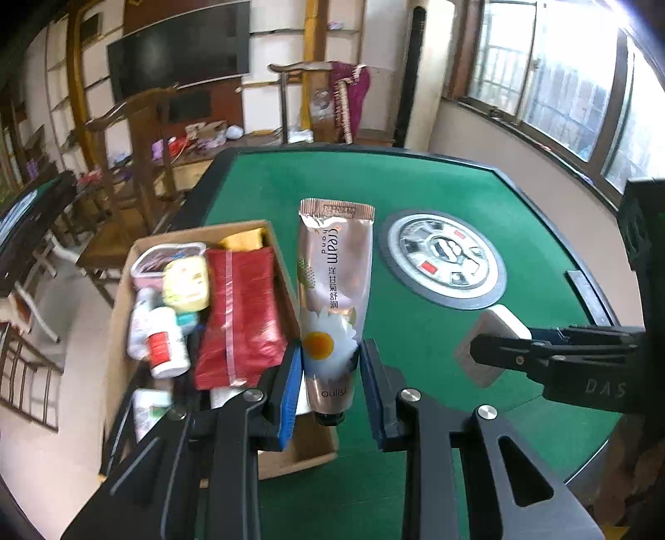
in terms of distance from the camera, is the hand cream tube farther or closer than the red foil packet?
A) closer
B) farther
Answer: A
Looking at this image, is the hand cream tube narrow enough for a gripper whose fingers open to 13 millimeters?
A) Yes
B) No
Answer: B
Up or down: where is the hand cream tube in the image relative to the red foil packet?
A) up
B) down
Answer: A
